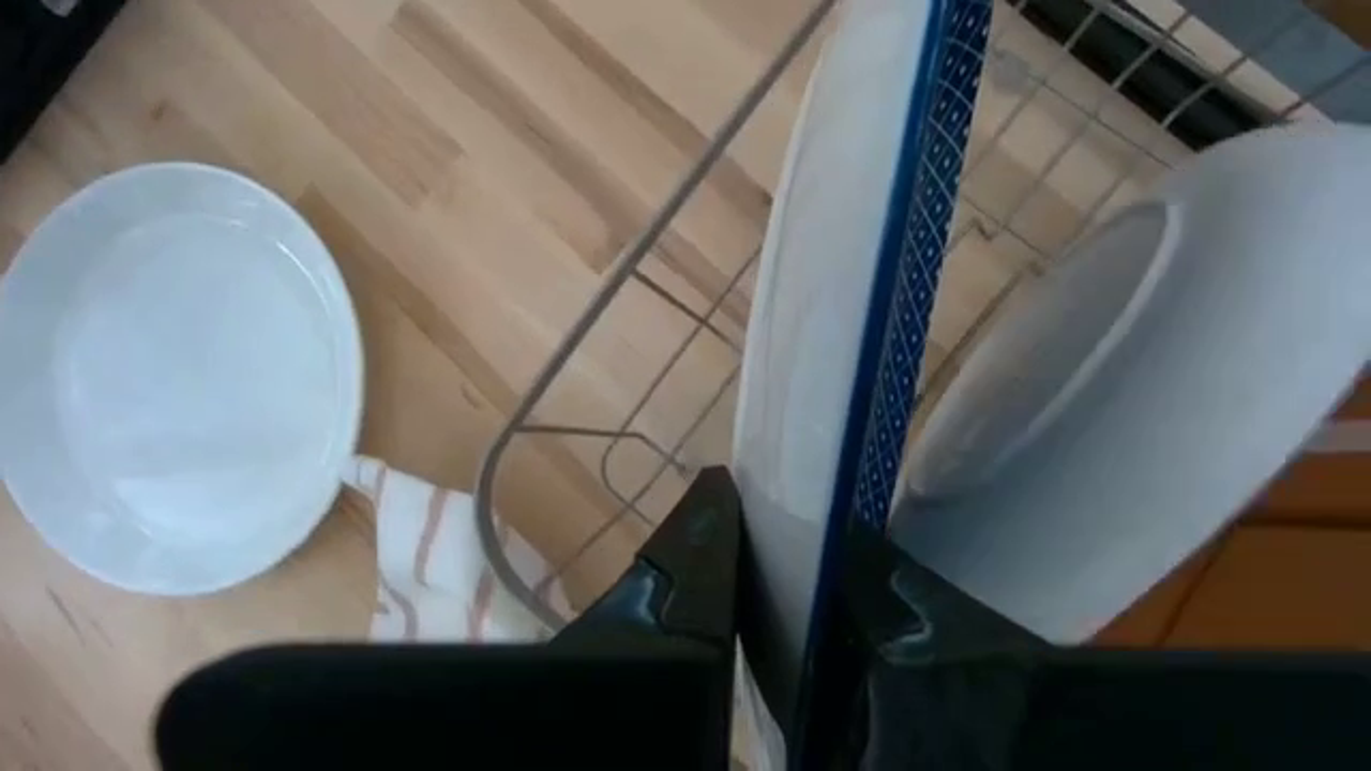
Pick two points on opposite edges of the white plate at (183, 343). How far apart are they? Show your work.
True size ≈ 24.8 cm
Edge pixels: (181, 163), (181, 594)
Size in the image = 594 - 163 = 431 px
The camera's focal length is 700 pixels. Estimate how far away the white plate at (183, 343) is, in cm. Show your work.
Distance from the camera = focal length * true size / size in the image = 700 * 24.8 / 431 = 40.3 cm
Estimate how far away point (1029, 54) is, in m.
0.328
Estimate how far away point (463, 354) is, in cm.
37.3
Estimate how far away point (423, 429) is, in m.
0.376
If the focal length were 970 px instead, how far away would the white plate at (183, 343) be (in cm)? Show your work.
Distance from the camera = focal length * true size / size in the image = 970 * 24.8 / 431 = 55.8 cm
